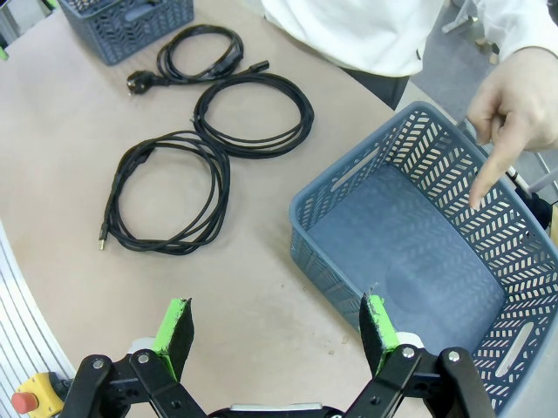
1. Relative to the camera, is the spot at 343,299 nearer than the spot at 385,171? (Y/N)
Y.
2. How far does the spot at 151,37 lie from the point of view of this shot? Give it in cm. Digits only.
48.2
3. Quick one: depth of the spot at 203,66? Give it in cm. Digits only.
47.9
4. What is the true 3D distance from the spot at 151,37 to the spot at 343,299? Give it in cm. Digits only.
54.3
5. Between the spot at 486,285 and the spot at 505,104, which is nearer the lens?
spot at 505,104
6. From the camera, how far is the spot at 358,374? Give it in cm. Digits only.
33.5
